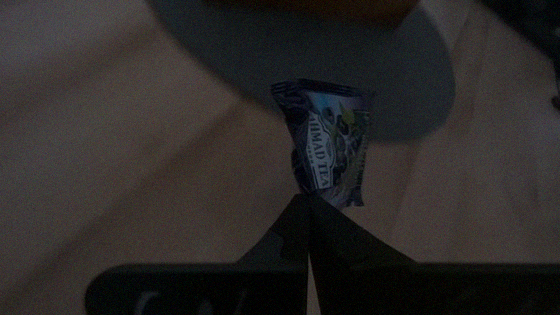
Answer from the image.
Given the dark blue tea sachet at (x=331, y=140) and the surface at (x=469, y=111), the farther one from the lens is the surface at (x=469, y=111).
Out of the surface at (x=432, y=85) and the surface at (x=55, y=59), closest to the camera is the surface at (x=55, y=59).
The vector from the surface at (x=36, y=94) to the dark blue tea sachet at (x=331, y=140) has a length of 15.1 cm.
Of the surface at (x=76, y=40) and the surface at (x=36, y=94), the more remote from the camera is the surface at (x=76, y=40).
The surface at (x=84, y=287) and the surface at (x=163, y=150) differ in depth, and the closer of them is the surface at (x=84, y=287).
